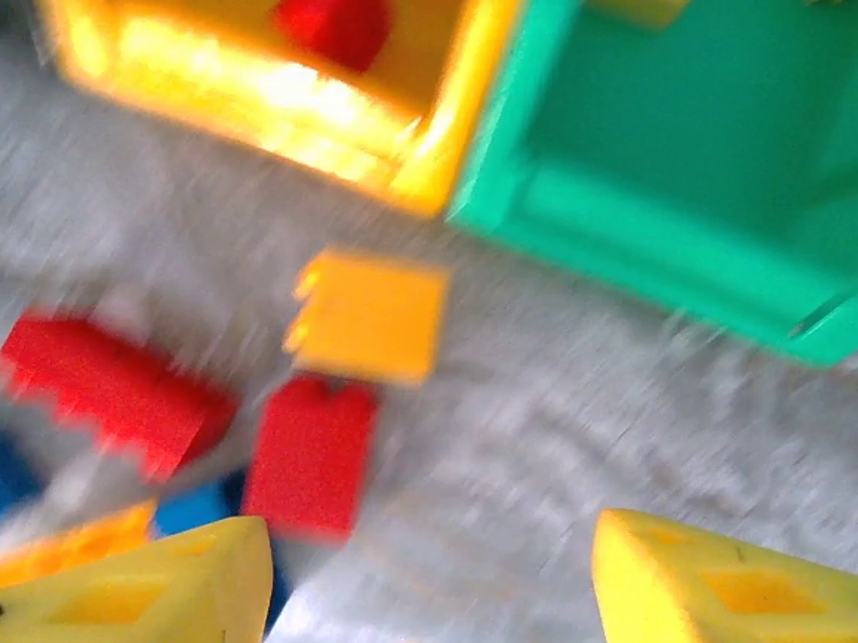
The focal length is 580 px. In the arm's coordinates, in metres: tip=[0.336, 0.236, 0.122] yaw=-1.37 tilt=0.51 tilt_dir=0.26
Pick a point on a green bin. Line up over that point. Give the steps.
Green bin: at (701, 165)
Spot straight below the gripper: (441, 446)
Offset right in the image ≈ 0.090 m
Offset up in the image ≈ 0.093 m
Image right, in the arm's axes = (cos(yaw), sin(yaw)) = (cos(-1.37), sin(-1.37)) = (0.199, -0.980)
Image up, in the arm's axes = (-sin(yaw), cos(yaw)) = (0.980, 0.199)
Move = offset right · image right + offset up · image up = 0.090 · (0.199, -0.980) + 0.093 · (0.980, 0.199) = (0.109, -0.070) m
New position = tip + move = (0.336, 0.236) + (0.109, -0.070) = (0.445, 0.166) m
Distance to move = √(0.109² + (-0.070)²) = 0.130 m
Lined up before the move (within 0.02 m)? 0.130 ≥ 0.02, so no
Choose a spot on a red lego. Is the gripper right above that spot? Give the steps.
Red lego: at (307, 470)
Spot straight below the gripper: (441, 446)
Offset right in the image ≈ -0.038 m
Offset up in the image ≈ -0.002 m
Image right, in the arm's axes = (cos(yaw), sin(yaw)) = (cos(-1.37), sin(-1.37)) = (0.199, -0.980)
Image up, in the arm's axes = (-sin(yaw), cos(yaw)) = (0.980, 0.199)
Move = offset right · image right + offset up · image up = -0.038 · (0.199, -0.980) + (-0.002) · (0.980, 0.199) = (-0.010, 0.037) m
New position = tip + move = (0.336, 0.236) + (-0.010, 0.037) = (0.326, 0.273) m
Distance to move = √((-0.010)² + 0.037²) = 0.038 m
Lined up (within 0.02 m)? 0.038 ≥ 0.02, so no
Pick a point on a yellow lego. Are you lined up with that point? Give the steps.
Yellow lego: at (366, 325)
Spot straight below the gripper: (441, 446)
Offset right in the image ≈ -0.019 m
Offset up in the image ≈ 0.040 m
Image right, in the arm's axes = (cos(yaw), sin(yaw)) = (cos(-1.37), sin(-1.37)) = (0.199, -0.980)
Image up, in the arm's axes = (-sin(yaw), cos(yaw)) = (0.980, 0.199)
Move = offset right · image right + offset up · image up = -0.019 · (0.199, -0.980) + 0.040 · (0.980, 0.199) = (0.035, 0.027) m
New position = tip + move = (0.336, 0.236) + (0.035, 0.027) = (0.371, 0.263) m
Distance to move = √(0.035² + 0.027²) = 0.044 m
Lined up (within 0.02 m)? 0.044 ≥ 0.02, so no
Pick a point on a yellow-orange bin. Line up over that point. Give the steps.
Yellow-orange bin: at (181, 43)
Spot straight below the gripper: (441, 446)
Offset right in the image ≈ -0.066 m
Offset up in the image ≈ 0.116 m
Image right, in the arm's axes = (cos(yaw), sin(yaw)) = (cos(-1.37), sin(-1.37)) = (0.199, -0.980)
Image up, in the arm's axes = (-sin(yaw), cos(yaw)) = (0.980, 0.199)
Move = offset right · image right + offset up · image up = -0.066 · (0.199, -0.980) + 0.116 · (0.980, 0.199) = (0.101, 0.088) m
New position = tip + move = (0.336, 0.236) + (0.101, 0.088) = (0.437, 0.324) m
Distance to move = √(0.101² + 0.088²) = 0.134 m
Lined up before the move (within 0.02 m)? 0.134 ≥ 0.02, so no
